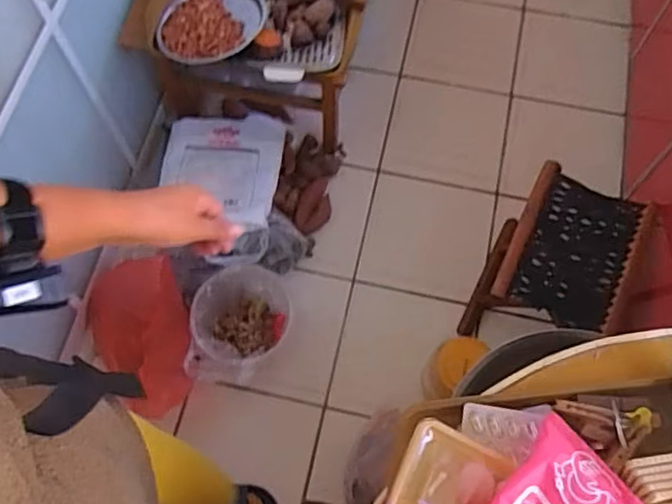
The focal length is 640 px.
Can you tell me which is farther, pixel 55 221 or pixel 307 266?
pixel 307 266

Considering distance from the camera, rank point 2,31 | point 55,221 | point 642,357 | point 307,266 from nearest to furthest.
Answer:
point 55,221, point 642,357, point 2,31, point 307,266

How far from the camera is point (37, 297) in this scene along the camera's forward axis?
50.0 centimetres

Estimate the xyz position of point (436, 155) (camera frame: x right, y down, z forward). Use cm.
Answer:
(26.6, -25.7, 169.8)

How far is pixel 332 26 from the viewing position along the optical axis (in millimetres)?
1338

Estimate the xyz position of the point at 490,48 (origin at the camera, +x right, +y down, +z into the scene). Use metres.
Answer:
(0.444, -0.584, 1.833)

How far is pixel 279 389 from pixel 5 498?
1.143 metres

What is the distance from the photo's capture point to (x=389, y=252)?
1.599 metres

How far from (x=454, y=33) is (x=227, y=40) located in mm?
833

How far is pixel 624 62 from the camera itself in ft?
5.817

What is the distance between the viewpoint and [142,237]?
57.5 cm

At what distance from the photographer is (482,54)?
1827mm

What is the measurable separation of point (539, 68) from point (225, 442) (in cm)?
130.7

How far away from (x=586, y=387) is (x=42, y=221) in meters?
0.541

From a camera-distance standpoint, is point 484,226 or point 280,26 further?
point 484,226

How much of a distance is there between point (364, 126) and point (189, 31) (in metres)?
0.592

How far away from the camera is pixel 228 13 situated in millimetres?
1341

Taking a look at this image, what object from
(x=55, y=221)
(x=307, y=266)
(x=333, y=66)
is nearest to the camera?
(x=55, y=221)

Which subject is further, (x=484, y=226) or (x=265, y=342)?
(x=484, y=226)

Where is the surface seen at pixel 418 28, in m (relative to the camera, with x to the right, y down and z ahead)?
(0.241, -0.656, 1.867)

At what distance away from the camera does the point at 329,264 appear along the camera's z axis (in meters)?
1.576

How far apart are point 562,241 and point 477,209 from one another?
1.281 feet

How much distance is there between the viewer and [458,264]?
1.556m
